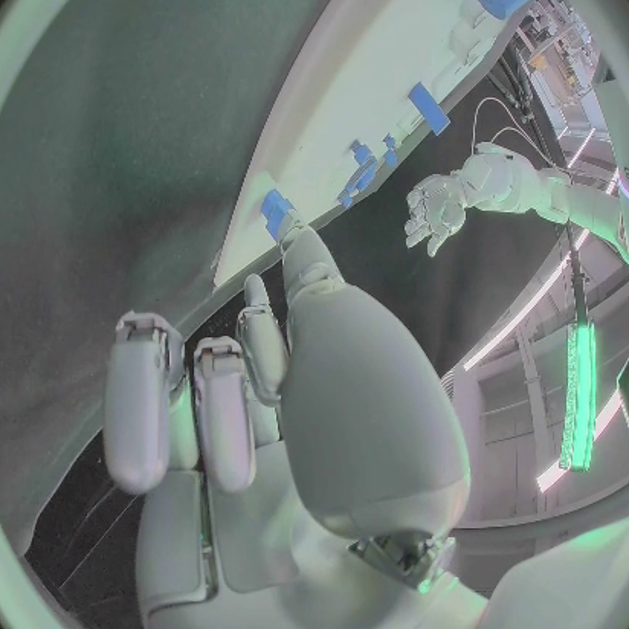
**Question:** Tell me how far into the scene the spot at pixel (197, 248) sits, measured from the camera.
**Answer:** Approximately 12.3 centimetres.

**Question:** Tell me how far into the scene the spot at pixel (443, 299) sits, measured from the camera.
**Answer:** Approximately 113.4 centimetres.

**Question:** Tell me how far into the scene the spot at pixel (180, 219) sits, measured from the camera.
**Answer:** Approximately 8.8 centimetres.

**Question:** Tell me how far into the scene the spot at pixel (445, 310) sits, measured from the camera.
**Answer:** Approximately 115.6 centimetres.

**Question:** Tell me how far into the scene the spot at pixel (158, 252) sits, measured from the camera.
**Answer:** Approximately 9.0 centimetres.

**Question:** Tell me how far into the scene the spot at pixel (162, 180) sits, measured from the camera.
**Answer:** Approximately 6.2 centimetres.

